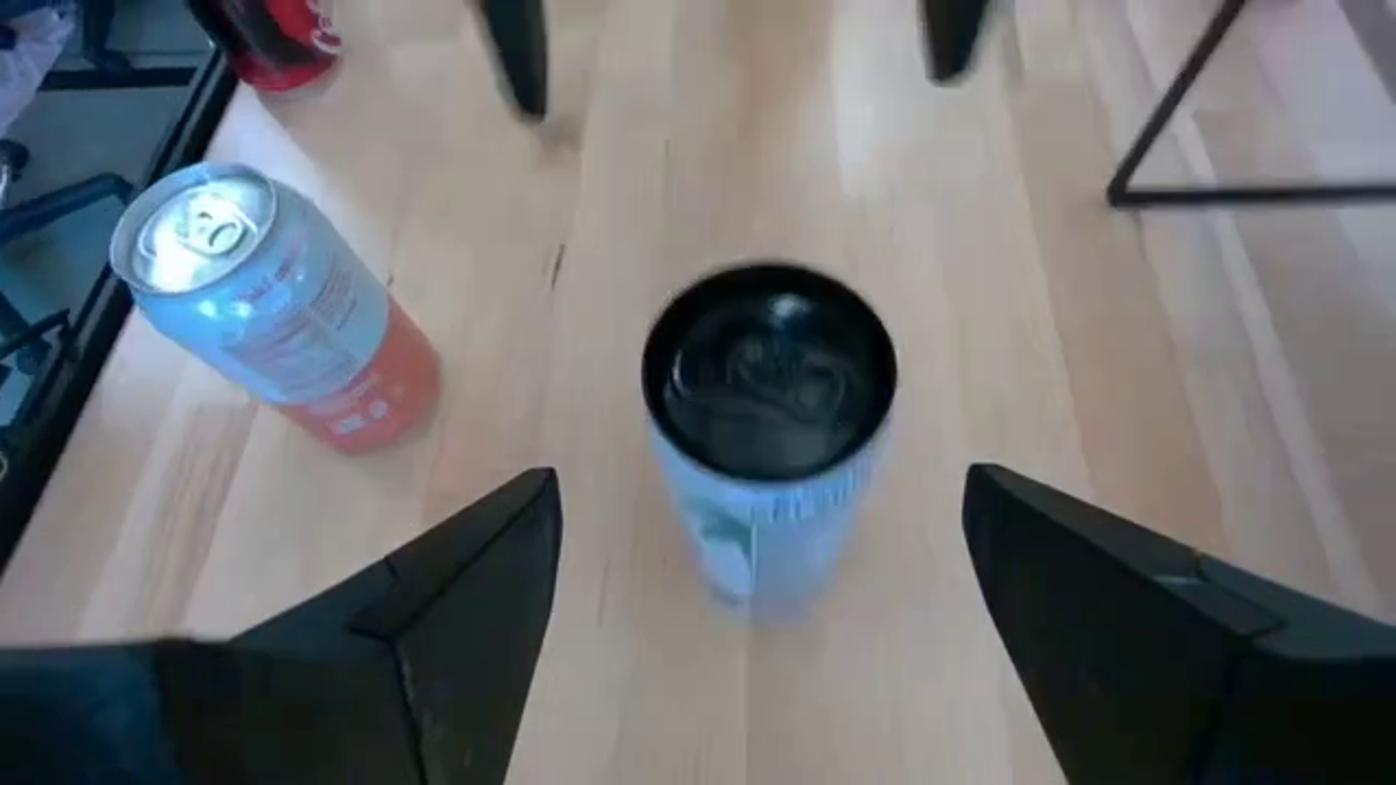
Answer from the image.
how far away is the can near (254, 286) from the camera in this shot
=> Depth: 22.6cm.
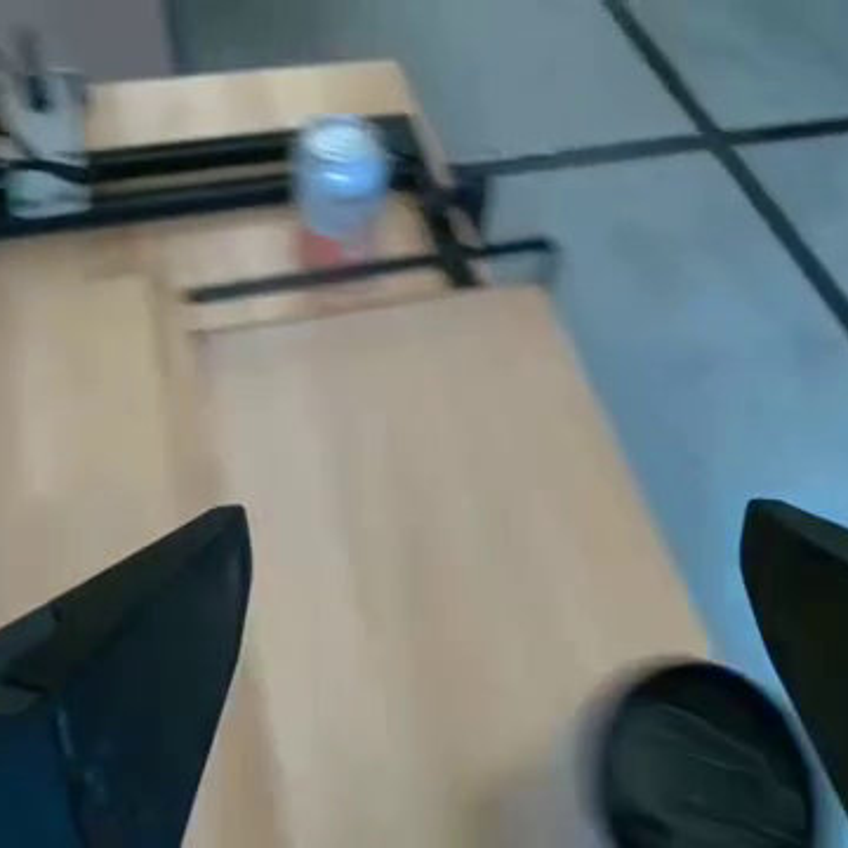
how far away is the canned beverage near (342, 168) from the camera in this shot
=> Depth: 53.4cm.
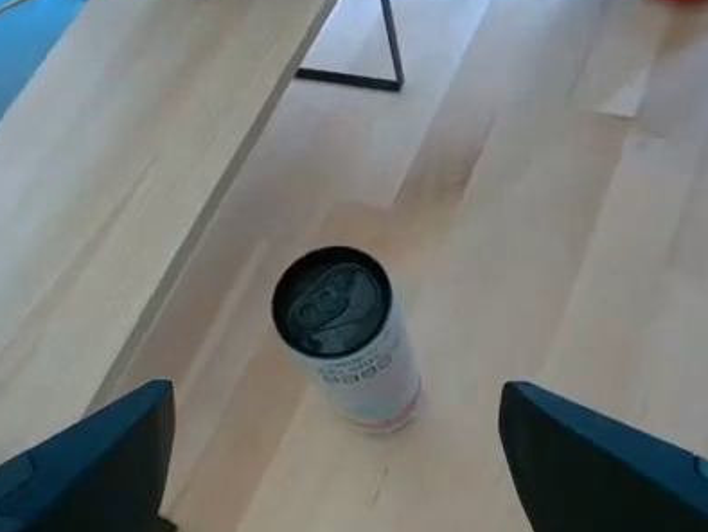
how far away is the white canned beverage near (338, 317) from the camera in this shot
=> Depth: 25.3cm.
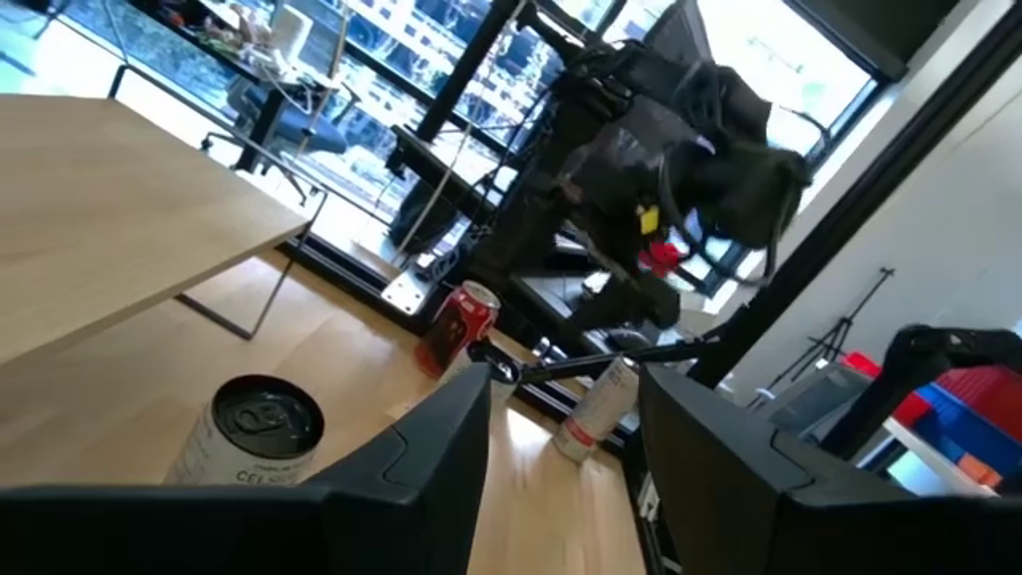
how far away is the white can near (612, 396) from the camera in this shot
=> Depth: 66.6cm.
